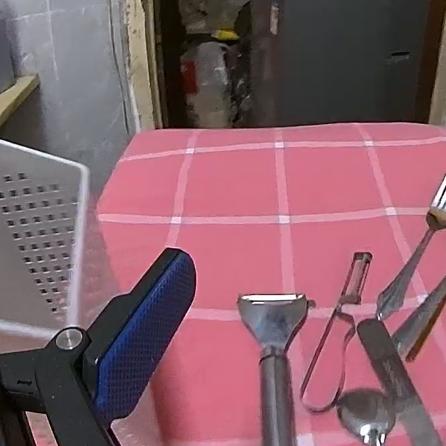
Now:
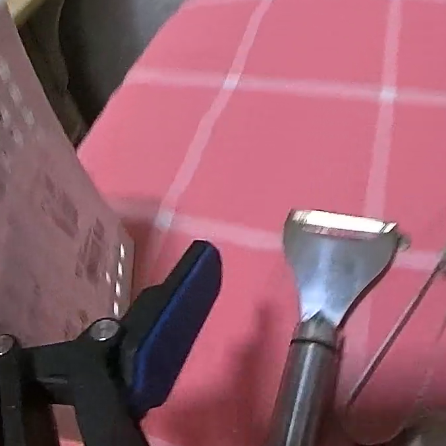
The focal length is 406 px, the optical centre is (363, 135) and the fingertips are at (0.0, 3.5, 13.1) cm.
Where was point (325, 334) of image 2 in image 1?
[279, 353]
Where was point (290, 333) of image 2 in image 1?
[256, 358]
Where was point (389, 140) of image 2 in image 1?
[290, 247]
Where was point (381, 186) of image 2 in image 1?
[290, 275]
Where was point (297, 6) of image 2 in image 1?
[210, 160]
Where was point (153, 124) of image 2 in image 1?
[126, 253]
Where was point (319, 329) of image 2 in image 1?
[274, 351]
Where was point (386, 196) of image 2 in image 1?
[294, 280]
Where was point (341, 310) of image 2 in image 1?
[284, 342]
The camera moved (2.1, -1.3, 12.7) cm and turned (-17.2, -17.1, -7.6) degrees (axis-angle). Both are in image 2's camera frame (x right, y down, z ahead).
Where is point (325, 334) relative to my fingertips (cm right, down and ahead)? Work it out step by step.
In image 1: (279, 353)
Lens distortion: too large to triangulate
Depth ≈ 13.7 cm
Right of the camera ≈ -1.4 cm
Down from the camera ≈ 7.4 cm
From the fingertips = (right, down, depth) - fingertips = (-1.4, 7.4, 13.7) - (0.0, 3.5, 13.1) = (-1.4, 3.9, 0.6) cm
Between the fingers? no
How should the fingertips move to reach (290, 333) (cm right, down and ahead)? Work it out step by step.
In image 1: (256, 358)
Lens distortion: too large to triangulate
Depth ≈ 14.8 cm
Right of the camera ≈ -2.9 cm
Down from the camera ≈ 7.9 cm
From the fingertips = (right, down, depth) - fingertips = (-2.9, 7.9, 14.8) - (0.0, 3.5, 13.1) = (-2.9, 4.4, 1.7) cm
Between the fingers? no
